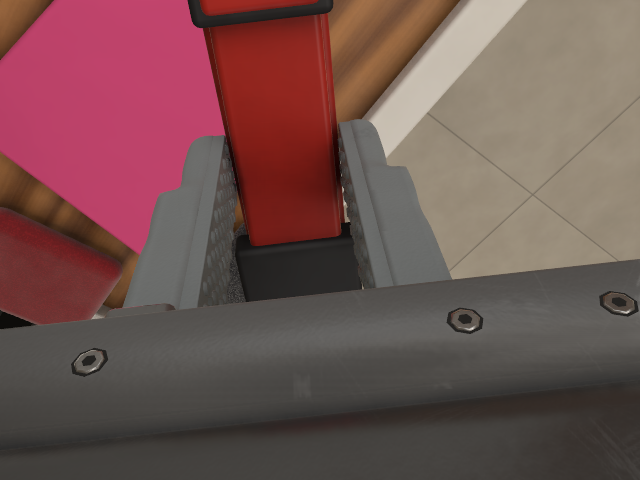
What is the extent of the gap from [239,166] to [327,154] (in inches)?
0.98

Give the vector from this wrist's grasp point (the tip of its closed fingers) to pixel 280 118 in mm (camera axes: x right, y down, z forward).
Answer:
(0, -8, -17)

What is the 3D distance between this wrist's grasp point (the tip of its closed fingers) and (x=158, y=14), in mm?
400

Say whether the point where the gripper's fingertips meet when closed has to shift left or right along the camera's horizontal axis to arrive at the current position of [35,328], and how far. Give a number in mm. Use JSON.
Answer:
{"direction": "left", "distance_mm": 31}

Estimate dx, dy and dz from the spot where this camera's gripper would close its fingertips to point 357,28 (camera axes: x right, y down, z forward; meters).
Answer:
(0.047, -0.183, 0.368)

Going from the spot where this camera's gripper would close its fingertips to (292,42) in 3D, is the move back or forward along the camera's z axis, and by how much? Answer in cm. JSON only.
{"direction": "back", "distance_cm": 2.6}

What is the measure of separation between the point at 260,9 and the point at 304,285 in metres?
0.08

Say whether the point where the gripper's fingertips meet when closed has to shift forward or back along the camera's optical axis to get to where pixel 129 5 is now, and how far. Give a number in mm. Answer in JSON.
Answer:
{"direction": "forward", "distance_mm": 324}

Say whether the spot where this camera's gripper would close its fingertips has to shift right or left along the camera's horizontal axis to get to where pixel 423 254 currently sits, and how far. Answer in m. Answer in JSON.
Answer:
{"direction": "right", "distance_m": 0.030}

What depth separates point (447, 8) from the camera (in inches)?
20.67

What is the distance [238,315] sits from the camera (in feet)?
0.25

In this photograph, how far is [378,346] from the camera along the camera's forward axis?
70 mm

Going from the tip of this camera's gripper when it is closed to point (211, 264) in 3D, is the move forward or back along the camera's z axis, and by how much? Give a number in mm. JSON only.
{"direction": "back", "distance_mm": 50}

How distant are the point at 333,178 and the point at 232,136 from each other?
3.1cm

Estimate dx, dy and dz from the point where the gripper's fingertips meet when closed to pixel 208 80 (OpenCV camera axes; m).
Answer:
(-0.099, -0.132, 0.368)

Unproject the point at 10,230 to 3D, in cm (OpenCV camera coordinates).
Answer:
(-34.1, -1.0, 59.5)

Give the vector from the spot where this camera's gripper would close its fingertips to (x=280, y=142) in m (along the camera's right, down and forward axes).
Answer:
(-0.001, -0.002, -0.014)

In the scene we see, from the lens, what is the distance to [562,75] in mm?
1330

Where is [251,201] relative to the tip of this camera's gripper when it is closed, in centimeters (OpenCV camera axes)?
(-1.0, 1.3, -0.5)

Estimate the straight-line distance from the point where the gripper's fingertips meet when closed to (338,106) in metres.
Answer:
0.43
